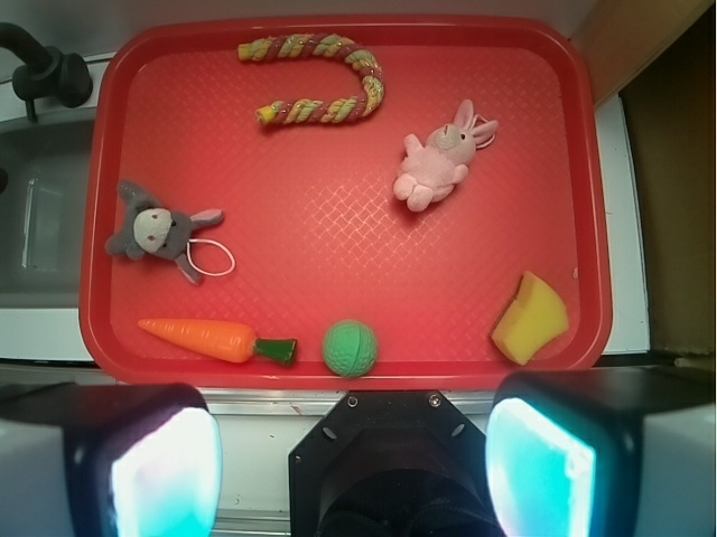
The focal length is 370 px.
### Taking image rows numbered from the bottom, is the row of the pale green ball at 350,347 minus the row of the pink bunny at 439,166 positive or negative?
negative

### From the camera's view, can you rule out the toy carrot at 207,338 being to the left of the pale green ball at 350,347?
no

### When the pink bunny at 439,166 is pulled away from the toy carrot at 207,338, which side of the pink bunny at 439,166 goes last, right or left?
left

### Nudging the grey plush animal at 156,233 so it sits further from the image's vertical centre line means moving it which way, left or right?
left

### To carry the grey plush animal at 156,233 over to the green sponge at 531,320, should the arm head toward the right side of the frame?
yes

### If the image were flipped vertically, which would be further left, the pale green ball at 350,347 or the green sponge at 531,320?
the pale green ball

